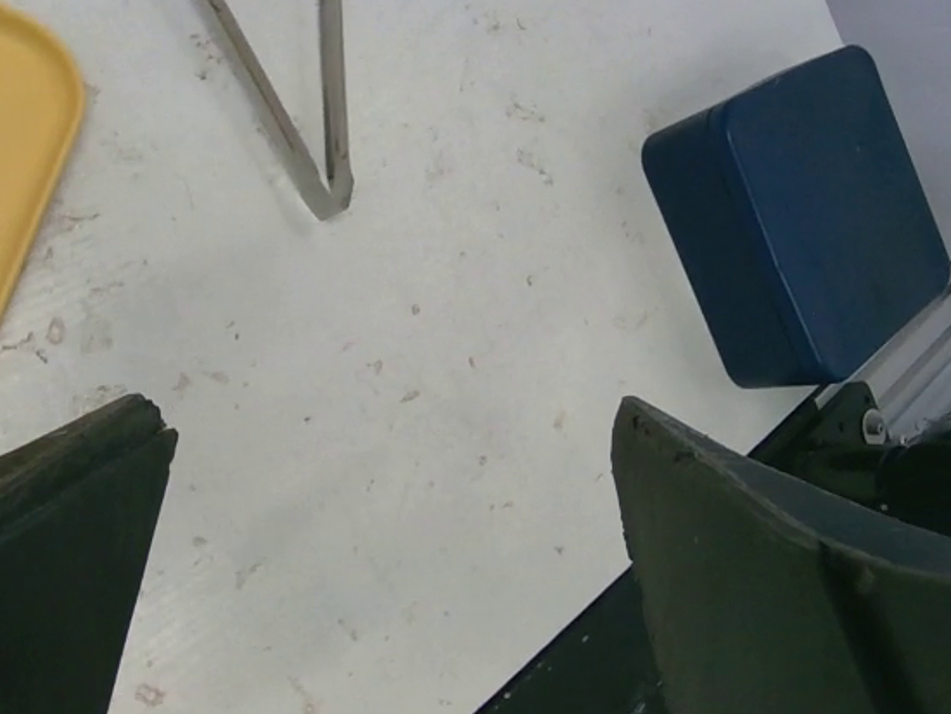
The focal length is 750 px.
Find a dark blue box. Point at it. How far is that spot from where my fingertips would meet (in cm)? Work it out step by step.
Where the fingertips would meet: at (381, 409), depth ≈ 14.9 cm
Dark blue box: at (780, 175), depth ≈ 44.9 cm
Ahead = object depth - fingertip depth = 44.9 - 14.9 = 30.0 cm
Right of the fingertips ≈ 23.0 cm
Down from the fingertips ≈ -10.7 cm
Straight-line distance = √(ahead² + right² + down²) = √(30.0² + 23.0² + (-10.7)²) = 39.3 cm
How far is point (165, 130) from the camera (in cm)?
33.8
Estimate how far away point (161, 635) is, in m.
0.311
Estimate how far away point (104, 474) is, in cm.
11.8
